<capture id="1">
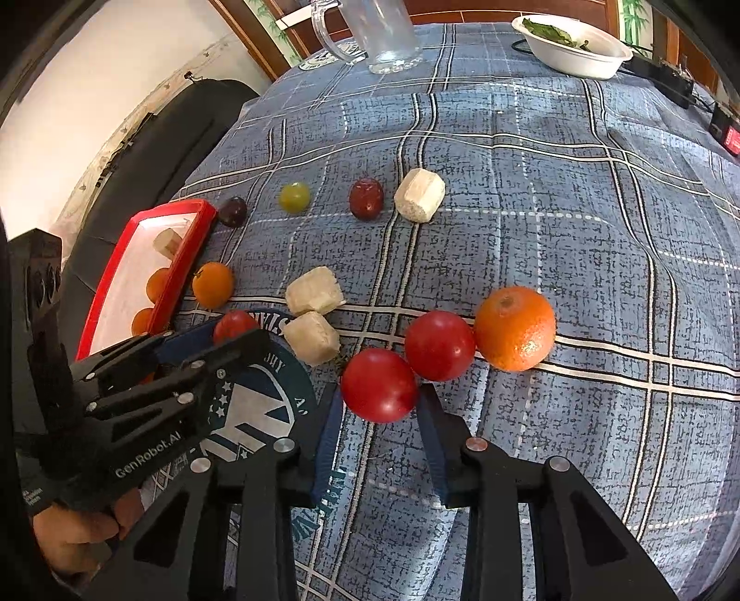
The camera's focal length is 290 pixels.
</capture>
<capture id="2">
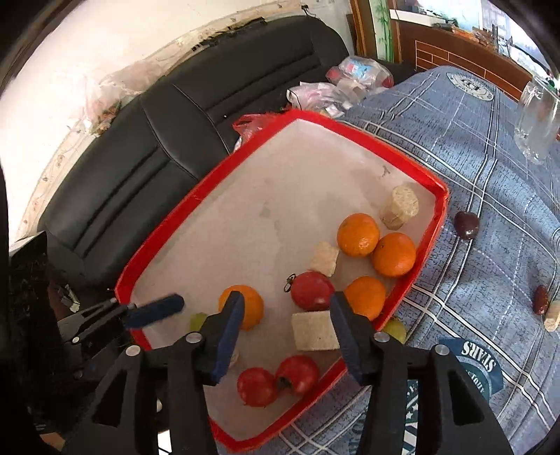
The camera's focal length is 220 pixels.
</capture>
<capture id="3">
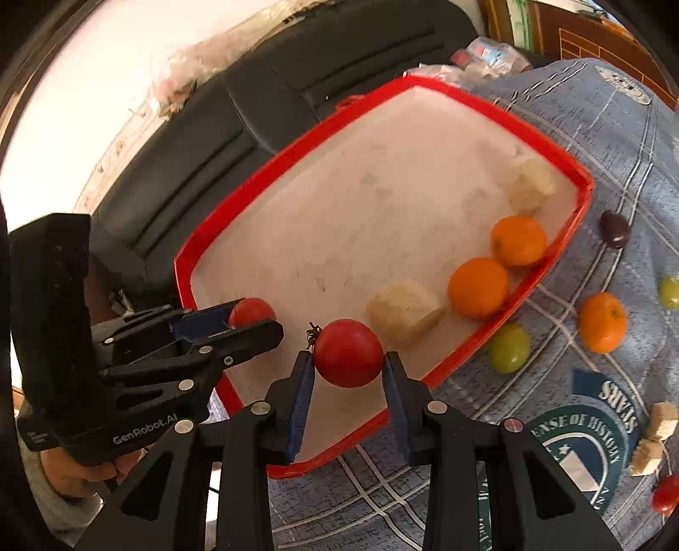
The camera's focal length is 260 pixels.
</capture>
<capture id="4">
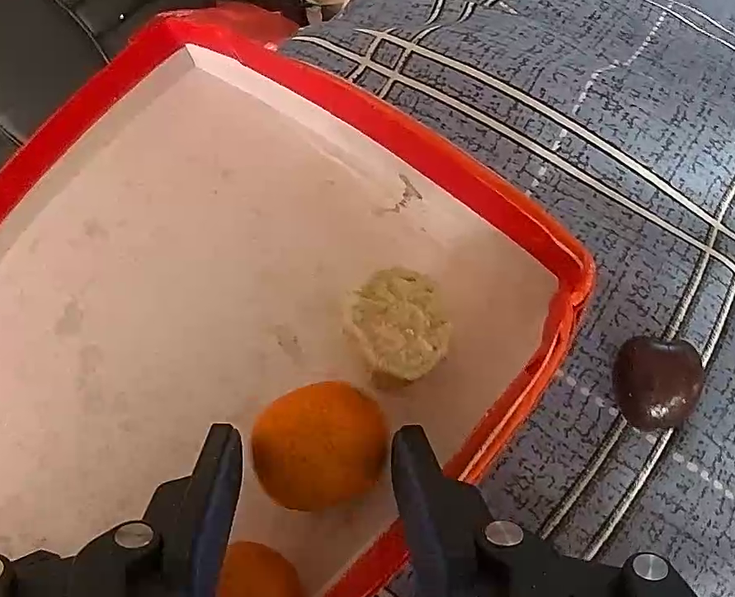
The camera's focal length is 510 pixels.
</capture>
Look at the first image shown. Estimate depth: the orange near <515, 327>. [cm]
9.7 cm

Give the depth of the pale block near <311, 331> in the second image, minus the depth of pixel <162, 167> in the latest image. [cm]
-5.7 cm

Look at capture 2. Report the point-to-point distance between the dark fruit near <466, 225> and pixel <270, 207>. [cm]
19.4 cm

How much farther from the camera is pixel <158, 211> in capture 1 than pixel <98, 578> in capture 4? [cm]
19.8 cm

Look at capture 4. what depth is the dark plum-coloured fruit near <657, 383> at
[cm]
12.4 cm

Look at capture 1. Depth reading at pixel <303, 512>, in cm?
12.4 cm

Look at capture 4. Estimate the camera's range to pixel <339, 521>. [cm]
13.5 cm

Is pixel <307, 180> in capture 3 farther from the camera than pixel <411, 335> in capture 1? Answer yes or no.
yes

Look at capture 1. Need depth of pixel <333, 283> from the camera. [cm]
15.3 cm

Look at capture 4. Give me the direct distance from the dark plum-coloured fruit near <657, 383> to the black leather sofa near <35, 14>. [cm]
85.1 cm

